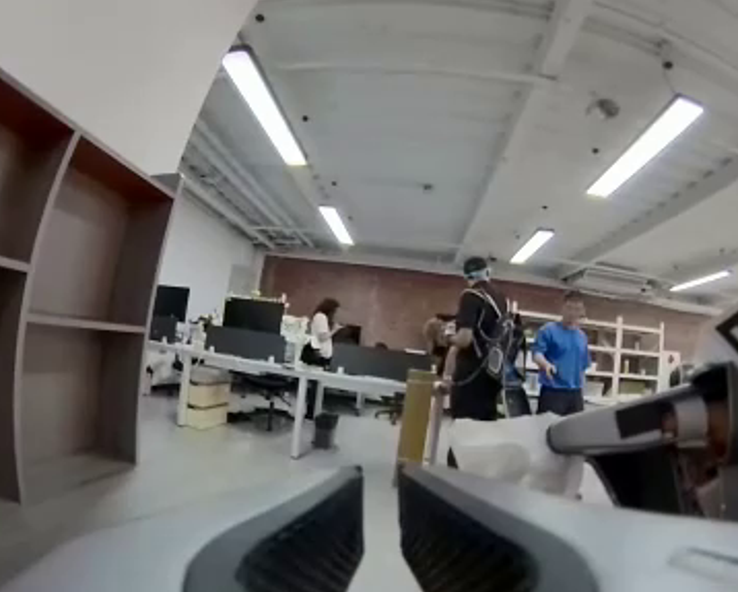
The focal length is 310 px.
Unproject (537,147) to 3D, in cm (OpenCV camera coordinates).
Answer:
(150.6, -137.8, 247.0)

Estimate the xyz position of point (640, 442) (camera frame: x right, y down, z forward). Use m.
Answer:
(0.169, 0.089, 0.140)

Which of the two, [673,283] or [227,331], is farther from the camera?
[673,283]

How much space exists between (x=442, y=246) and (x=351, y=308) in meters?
1.782

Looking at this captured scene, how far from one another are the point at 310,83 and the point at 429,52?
979 mm

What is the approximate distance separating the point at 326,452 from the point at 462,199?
3.247m

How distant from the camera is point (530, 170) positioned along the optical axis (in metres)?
2.803

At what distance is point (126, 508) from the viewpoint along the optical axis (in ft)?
1.145

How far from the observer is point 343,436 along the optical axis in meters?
3.183

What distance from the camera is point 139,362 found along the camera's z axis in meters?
0.528

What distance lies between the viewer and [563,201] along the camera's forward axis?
3.177 meters

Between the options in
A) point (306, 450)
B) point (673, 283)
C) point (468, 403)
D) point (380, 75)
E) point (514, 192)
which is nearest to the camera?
point (468, 403)

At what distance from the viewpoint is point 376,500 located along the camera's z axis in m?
1.815

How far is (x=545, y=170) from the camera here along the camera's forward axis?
2751mm

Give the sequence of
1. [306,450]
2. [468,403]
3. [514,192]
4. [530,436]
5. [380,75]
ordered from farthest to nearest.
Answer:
[514,192]
[306,450]
[380,75]
[468,403]
[530,436]

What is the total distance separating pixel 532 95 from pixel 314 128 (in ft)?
6.352

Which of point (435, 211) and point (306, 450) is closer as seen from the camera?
point (306, 450)

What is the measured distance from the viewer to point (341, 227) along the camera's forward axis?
4.335 metres

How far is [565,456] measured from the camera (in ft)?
0.579

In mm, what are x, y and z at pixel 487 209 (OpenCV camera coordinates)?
(1500, -1124, 3739)

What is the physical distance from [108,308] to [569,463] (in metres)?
0.802

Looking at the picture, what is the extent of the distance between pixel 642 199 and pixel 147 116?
415.8cm

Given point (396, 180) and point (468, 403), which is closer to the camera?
point (468, 403)
